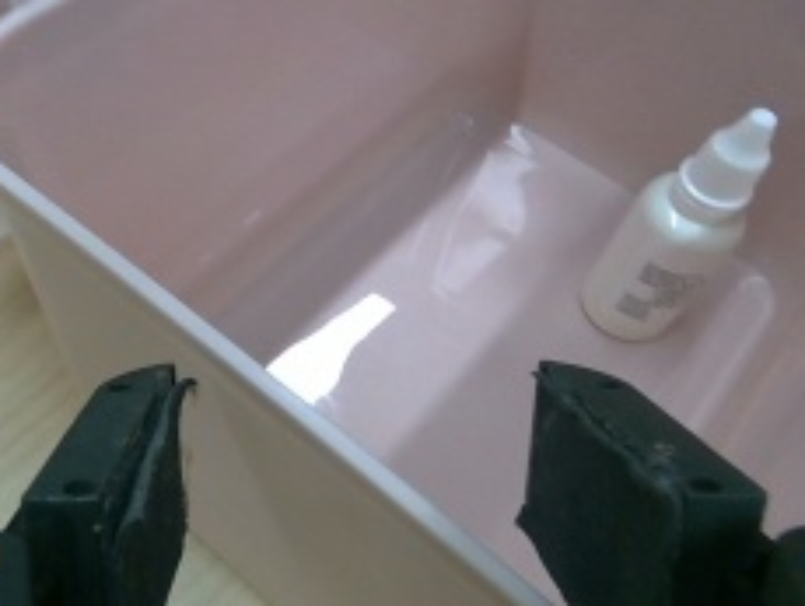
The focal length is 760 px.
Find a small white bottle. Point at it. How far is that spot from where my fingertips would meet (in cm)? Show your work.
Where the fingertips would meet: at (366, 408), depth ≈ 11.2 cm
Small white bottle: at (677, 239), depth ≈ 21.6 cm
Ahead = object depth − fingertip depth = 21.6 − 11.2 = 10.4 cm
Right of the fingertips ≈ 9.9 cm
Down from the fingertips ≈ -4.2 cm
Distance = √(ahead² + right² + down²) = √(10.4² + 9.9² + (-4.2)²) = 15.0 cm
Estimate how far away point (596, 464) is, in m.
0.081
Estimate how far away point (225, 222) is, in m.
0.225
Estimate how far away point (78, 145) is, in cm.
15.6
